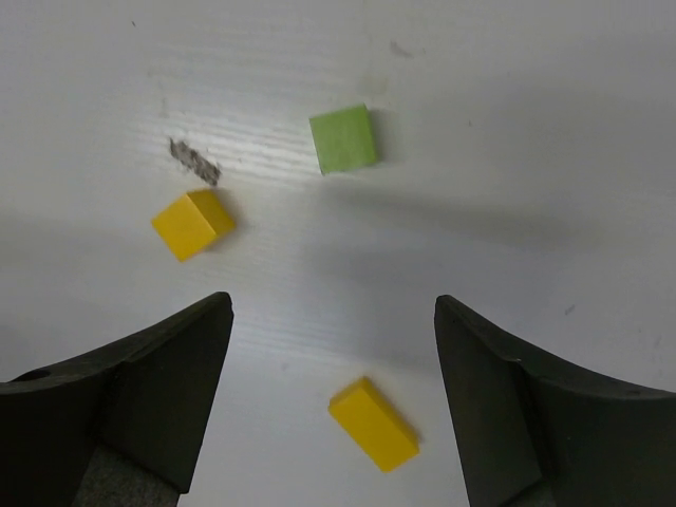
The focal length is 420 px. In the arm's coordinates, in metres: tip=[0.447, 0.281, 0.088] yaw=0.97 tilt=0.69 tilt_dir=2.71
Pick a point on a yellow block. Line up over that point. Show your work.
Yellow block: at (360, 409)
Spot straight below the gripper: (354, 262)
Offset right in the picture ≈ 0.005 m
Offset up in the picture ≈ -0.079 m
Picture right, in the arm's axes = (cos(yaw), sin(yaw)) = (cos(0.97), sin(0.97)) = (0.565, 0.825)
Picture up, in the arm's axes = (-sin(yaw), cos(yaw)) = (-0.825, 0.565)
Move = offset right × picture right + offset up × picture up = 0.005 × (0.565, 0.825) + (-0.079) × (-0.825, 0.565) = (0.068, -0.041) m
New position = tip + move = (0.447, 0.281) + (0.068, -0.041) = (0.515, 0.240) m
Length of the move = √(0.068² + (-0.041)²) = 0.079 m
Lined up before moving (within 0.02 m)? 0.079 ≥ 0.02, so no
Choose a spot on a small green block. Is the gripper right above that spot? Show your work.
Small green block: at (341, 132)
Spot straight below the gripper: (354, 262)
Offset right in the picture ≈ -0.003 m
Offset up in the picture ≈ 0.063 m
Picture right, in the arm's axes = (cos(yaw), sin(yaw)) = (cos(0.97), sin(0.97)) = (0.565, 0.825)
Picture up, in the arm's axes = (-sin(yaw), cos(yaw)) = (-0.825, 0.565)
Move = offset right × picture right + offset up × picture up = -0.003 × (0.565, 0.825) + 0.063 × (-0.825, 0.565) = (-0.054, 0.033) m
New position = tip + move = (0.447, 0.281) + (-0.054, 0.033) = (0.393, 0.314) m
Length of the move = √((-0.054)² + 0.033²) = 0.063 m
Lined up (within 0.02 m)? 0.063 ≥ 0.02, so no
